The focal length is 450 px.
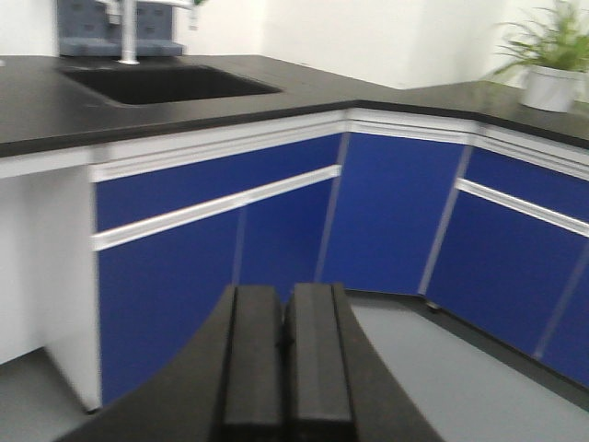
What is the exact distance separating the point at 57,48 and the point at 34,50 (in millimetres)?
62

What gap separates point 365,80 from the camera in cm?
160.0

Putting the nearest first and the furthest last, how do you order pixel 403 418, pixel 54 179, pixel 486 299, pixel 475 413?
pixel 403 418
pixel 54 179
pixel 475 413
pixel 486 299

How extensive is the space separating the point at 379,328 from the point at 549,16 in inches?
52.27

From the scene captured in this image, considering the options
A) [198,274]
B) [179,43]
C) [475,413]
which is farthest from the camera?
[179,43]

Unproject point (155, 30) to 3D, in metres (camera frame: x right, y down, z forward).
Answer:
(-0.414, -0.546, 1.484)

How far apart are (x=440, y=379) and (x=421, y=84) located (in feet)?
3.22

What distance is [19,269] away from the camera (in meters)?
1.14

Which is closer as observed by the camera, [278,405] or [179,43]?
[278,405]

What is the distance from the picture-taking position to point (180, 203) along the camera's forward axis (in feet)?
3.23

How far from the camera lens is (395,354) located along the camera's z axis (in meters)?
1.47

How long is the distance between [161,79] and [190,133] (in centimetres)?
53.0

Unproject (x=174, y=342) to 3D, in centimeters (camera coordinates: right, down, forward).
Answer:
(-26.6, 34.7, 111.9)

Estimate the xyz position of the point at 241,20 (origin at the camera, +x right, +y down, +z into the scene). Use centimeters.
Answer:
(-15.9, -68.3, 174.7)

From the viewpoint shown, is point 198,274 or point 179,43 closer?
point 198,274

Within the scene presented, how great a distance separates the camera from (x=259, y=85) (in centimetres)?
133.9

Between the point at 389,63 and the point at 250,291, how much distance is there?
154.6 centimetres

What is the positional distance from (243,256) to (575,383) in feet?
3.72

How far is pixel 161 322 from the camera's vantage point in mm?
1063

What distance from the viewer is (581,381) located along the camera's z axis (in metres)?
1.36

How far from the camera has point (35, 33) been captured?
133.0cm

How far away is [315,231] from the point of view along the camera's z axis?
4.721 feet

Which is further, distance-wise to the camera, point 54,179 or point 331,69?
point 331,69
